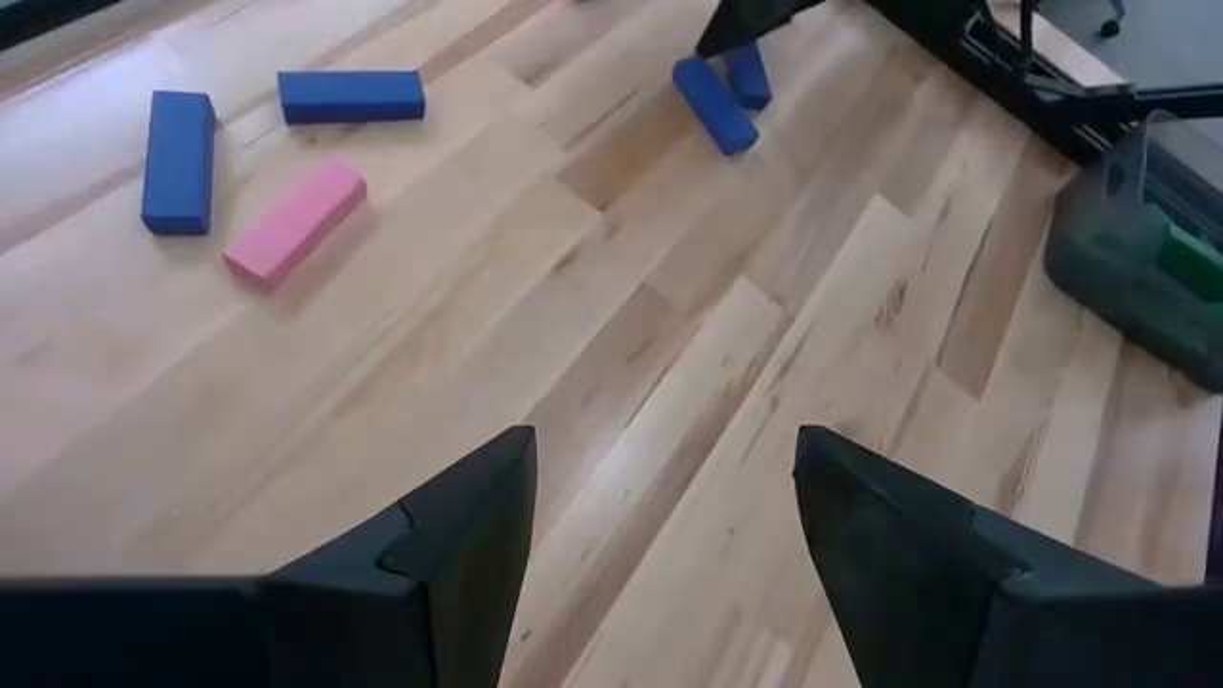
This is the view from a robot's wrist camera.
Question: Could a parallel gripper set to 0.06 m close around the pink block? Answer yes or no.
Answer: Yes

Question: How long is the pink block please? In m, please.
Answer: 0.076

